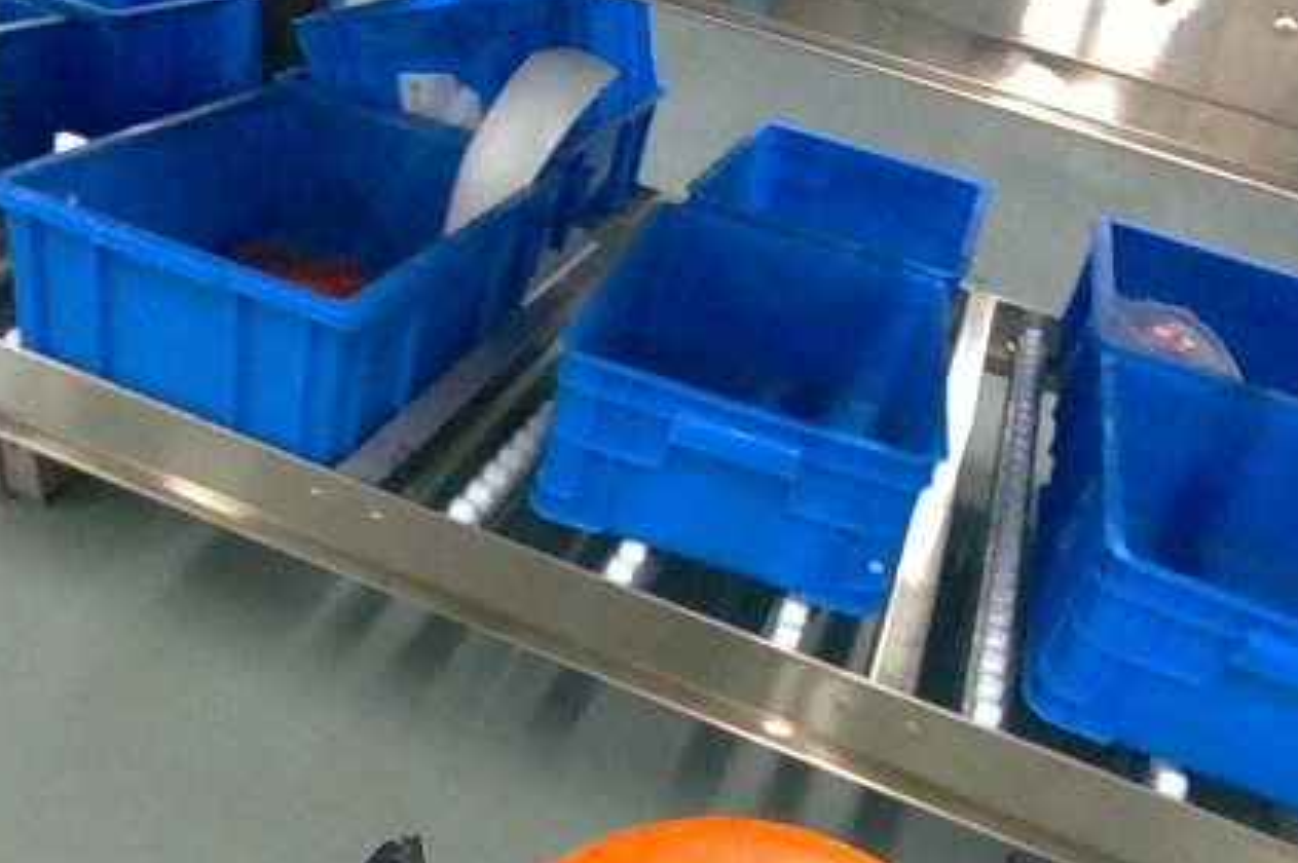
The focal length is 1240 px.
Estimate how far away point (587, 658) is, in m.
1.048
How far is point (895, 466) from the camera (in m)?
0.966
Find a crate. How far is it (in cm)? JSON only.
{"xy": [272, 371], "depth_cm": 102.7}
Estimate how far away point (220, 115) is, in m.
1.292
